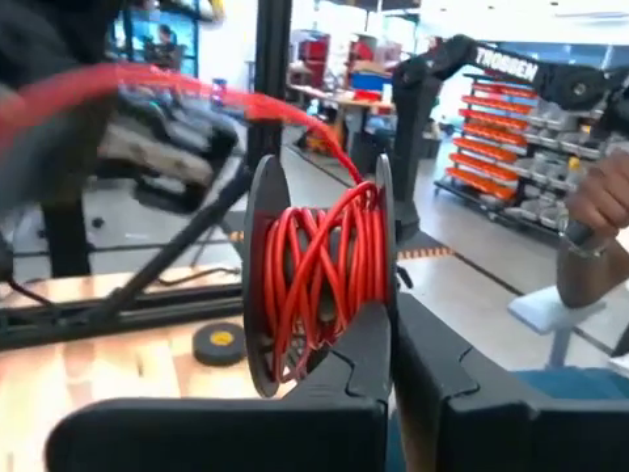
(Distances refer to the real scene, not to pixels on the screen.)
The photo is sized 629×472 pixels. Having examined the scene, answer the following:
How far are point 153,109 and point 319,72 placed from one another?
569.5 cm

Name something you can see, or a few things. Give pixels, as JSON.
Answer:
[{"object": "cord", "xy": [321, 268]}]

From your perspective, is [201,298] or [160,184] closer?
[160,184]

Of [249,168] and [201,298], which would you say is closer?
[249,168]

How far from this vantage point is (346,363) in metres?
0.07

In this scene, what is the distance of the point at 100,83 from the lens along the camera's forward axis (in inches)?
6.75

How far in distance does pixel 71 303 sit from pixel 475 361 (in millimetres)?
700

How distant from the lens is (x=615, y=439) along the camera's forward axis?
33 millimetres

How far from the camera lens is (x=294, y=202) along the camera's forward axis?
353.1 centimetres

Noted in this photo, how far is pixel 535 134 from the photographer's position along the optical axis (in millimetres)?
3209

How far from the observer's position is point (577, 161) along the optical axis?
2.96 metres

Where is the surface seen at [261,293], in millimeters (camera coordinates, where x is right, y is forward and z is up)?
(-14, 117, -15)

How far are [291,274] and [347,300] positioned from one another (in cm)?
1.8

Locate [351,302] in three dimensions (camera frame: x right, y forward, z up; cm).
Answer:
(1.0, 11.1, -1.7)

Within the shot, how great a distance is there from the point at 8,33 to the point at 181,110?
66 millimetres

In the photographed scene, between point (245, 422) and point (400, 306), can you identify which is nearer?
point (245, 422)

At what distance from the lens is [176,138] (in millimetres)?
210

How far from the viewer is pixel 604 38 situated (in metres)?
3.94
